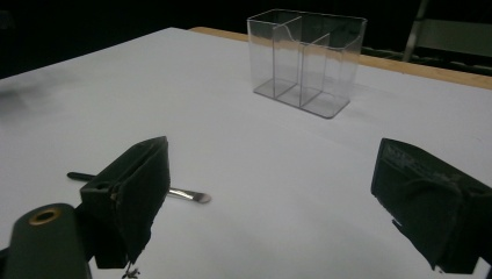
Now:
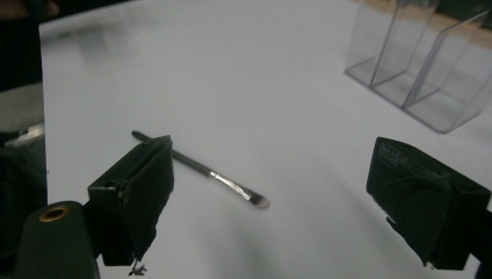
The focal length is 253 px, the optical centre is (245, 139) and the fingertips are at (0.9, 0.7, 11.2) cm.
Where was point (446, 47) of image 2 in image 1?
[313, 62]
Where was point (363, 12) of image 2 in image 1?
[254, 47]
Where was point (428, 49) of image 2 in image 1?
[303, 65]
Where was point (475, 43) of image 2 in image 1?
[329, 57]
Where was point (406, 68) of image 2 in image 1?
[297, 81]
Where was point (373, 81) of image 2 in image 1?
[275, 94]
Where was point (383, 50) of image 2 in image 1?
[274, 72]
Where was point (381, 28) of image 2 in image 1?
[269, 57]
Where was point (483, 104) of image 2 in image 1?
[350, 95]
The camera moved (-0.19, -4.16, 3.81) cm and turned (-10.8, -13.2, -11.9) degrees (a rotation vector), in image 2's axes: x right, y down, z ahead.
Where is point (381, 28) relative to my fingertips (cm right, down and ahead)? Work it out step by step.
Match in image 1: (269, 57)
Lens distortion: small
Corrected for the turn = (269, 57) rotated by (10.8, 13.2, 11.9) degrees = (360, 8)
Shift in x = 360 - 381 = -21 px
Pixels from centre = 360 - 245 = 115 px
Depth = (focal length · move right - pixels from centre · move ahead) / shift = (253 · (-0.19) - 115 · 3.81) / (-21) = (-48.07 - 438.15) / (-21) = -486.22 / (-21) = 23.2 cm
Right of the camera = (x - centre x) · depth / focal length = (381 - 245) · 23.2 / 253 = 12.5 cm
Down from the camera = (y - centre y) · depth / focal length = (28 - 139) · 23.2 / 253 = -10.2 cm
Offset = (right, down, depth) - fingertips = (12.5, -10.2, 23.2) - (0.9, 0.7, 11.2) = (11.6, -10.9, 12.0) cm
Would closing now pinch that exact spot? no
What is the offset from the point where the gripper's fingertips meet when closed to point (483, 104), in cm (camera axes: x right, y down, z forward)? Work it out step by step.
Match in image 1: (350, 95)
Lens distortion: small
Corrected for the turn = (350, 95) rotated by (10.8, 13.2, 11.9) degrees = (449, 68)
Shift in y = 68 - 104 = -36 px
Pixels from centre = 68 - 139 = -71 px
Depth = (focal length · move down - pixels from centre · move ahead) / shift = (253 · (-4.16) - (-71) · 3.81) / (-36) = (-1052.48 - (-270.51)) / (-36) = -781.97 / (-36) = 21.7 cm
Right of the camera ≈ 20.6 cm
Down from the camera ≈ -3.0 cm
Offset = (right, down, depth) - fingertips = (20.6, -3.0, 21.7) - (0.9, 0.7, 11.2) = (19.7, -3.7, 10.5) cm
Would closing now pinch that exact spot? no
